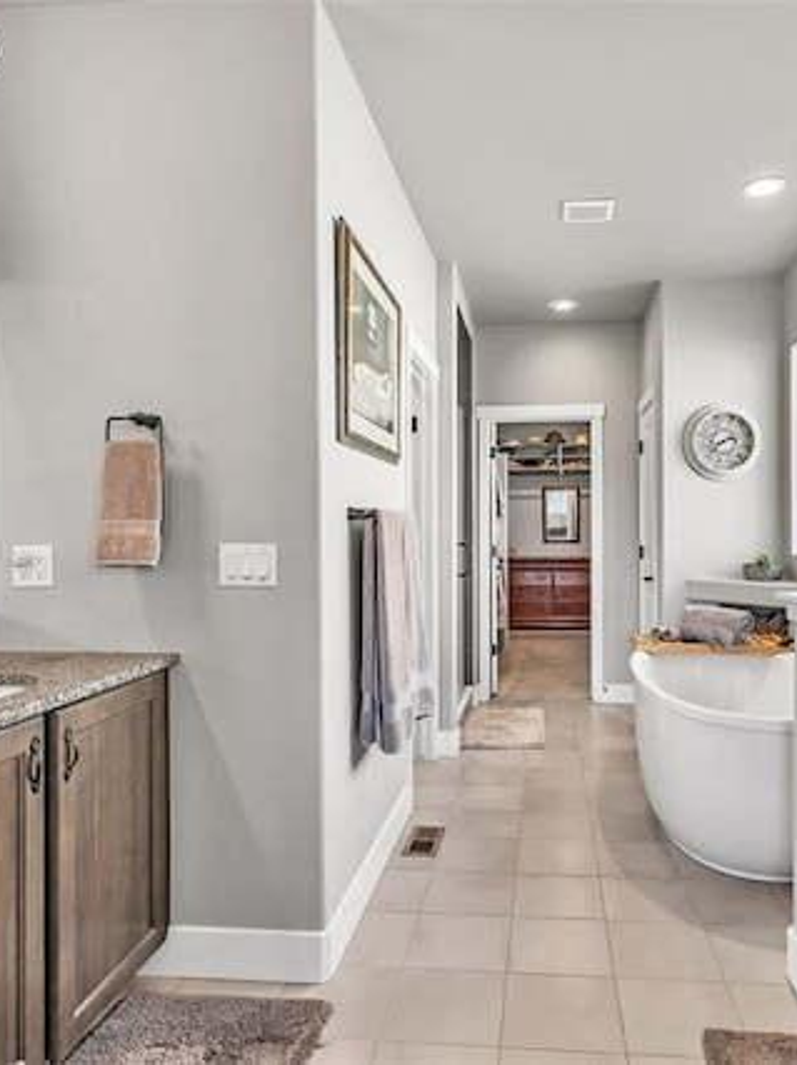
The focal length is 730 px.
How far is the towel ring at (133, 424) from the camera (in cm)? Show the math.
Endpoints: (104, 426), (163, 425)
Real span ≈ 16.9 cm
Span in pixels = √((163 − 104)² + (426 − 425)²) = 59 px
Depth = focal length × real span / span in pixels = 730 × 16.9 / 59 = 209.1 cm
